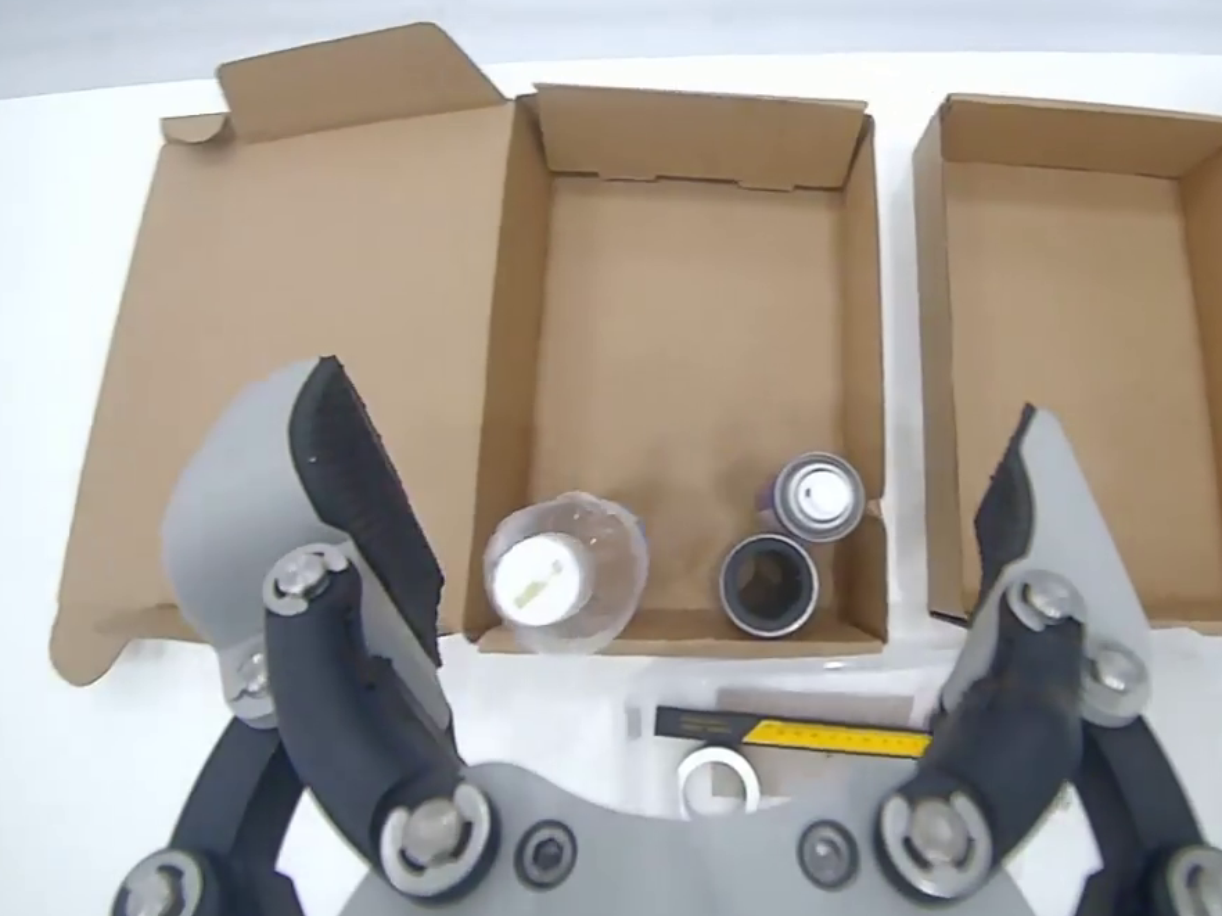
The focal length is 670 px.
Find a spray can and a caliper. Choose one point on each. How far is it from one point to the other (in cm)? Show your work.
Spray can: at (813, 496), depth ~ 31.8 cm
Caliper: at (826, 739), depth ~ 37.8 cm
Difference in the image plane ~ 15.1 cm
Depth difference = 37.8 - 31.8 = 6.0 cm
Total distance = sqrt(difference in the image plane**2 + depth difference**2) = sqrt(15.1**2 + 6.0**2) = 16.2 cm
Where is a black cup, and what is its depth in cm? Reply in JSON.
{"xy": [768, 584], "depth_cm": 34.5}
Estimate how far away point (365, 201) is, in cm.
40.6
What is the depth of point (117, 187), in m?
0.441
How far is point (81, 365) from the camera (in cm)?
41.5
